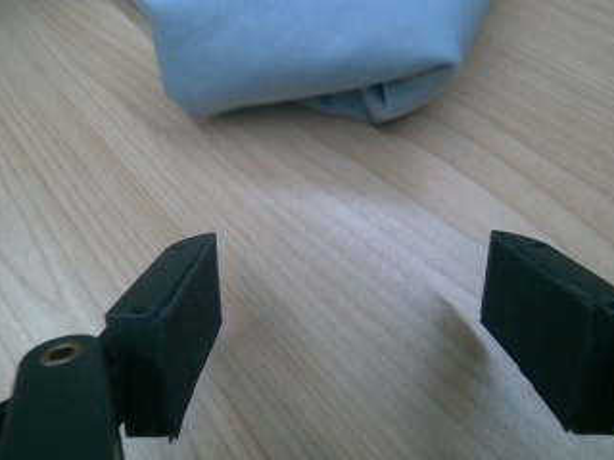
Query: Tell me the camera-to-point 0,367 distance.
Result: 10.5 cm.
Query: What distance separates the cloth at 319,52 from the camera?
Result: 11.1 cm.
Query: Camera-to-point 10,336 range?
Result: 10.9 cm.
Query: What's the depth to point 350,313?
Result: 11.0 cm.
